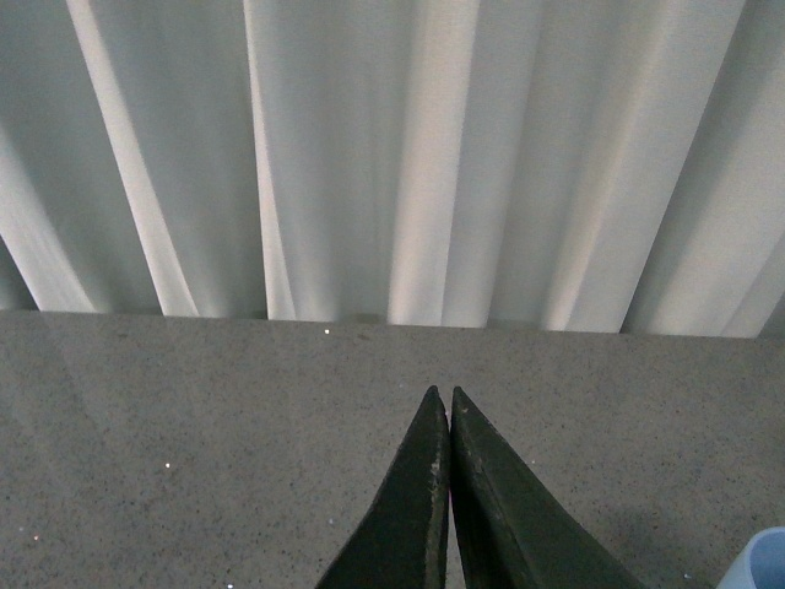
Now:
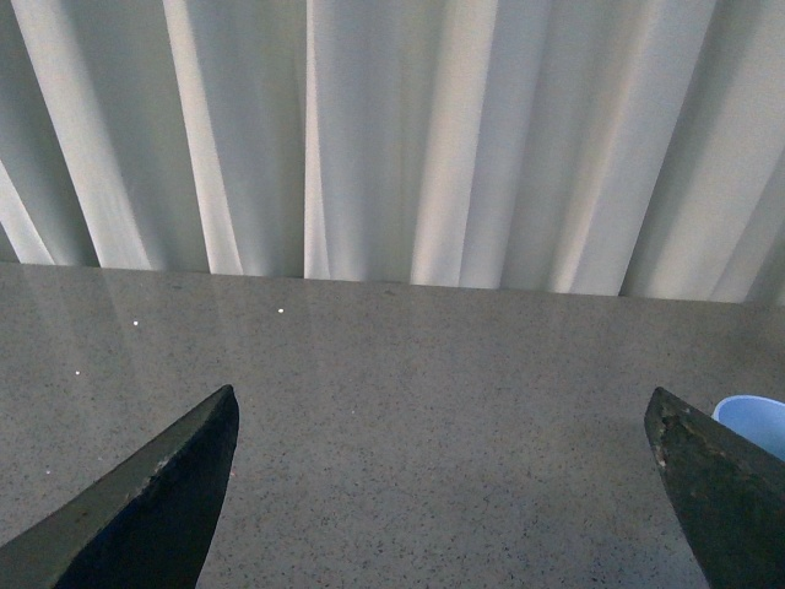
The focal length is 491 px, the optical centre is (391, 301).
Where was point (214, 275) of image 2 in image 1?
[165, 318]
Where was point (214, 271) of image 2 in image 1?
[166, 314]
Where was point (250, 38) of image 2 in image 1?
[183, 55]
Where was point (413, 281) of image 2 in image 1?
[390, 321]
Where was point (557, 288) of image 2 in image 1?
[551, 326]
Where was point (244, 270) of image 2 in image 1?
[200, 312]
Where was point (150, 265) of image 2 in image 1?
[94, 308]
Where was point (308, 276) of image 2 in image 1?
[272, 317]
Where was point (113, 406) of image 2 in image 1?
[29, 508]
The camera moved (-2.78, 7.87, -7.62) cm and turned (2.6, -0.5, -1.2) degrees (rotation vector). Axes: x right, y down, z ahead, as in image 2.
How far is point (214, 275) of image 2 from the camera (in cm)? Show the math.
In image 1: (165, 318)
Lens distortion: small
Without the rotation = (165, 318) rotated by (-2.6, 0.5, 1.2) degrees = (169, 336)
Disparity in y = 336 - 275 = 61 px
Pixels from centre = 336 - 301 = 35 px
Depth = (focal length * move down - pixels from centre * move ahead) / disparity = (491 * 7.87 - 35 * (-7.62)) / 61 = (3864.17 - (-266.7)) / 61 = 4130.87 / 61 = 67.7 cm
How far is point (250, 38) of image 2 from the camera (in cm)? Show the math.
In image 1: (183, 55)
Lens distortion: small
Without the rotation = (183, 55) rotated by (-2.6, 0.5, 1.2) degrees = (197, 79)
Disparity in x = 197 - 250 = -53 px
Pixels from centre = 197 - 391 = -194 px
Depth = (focal length * move right - pixels from centre * move ahead) / disparity = (491 * (-2.78) - (-194) * (-7.62)) / (-53) = (-1364.98 - 1478.28) / (-53) = -2843.26 / (-53) = 53.6 cm
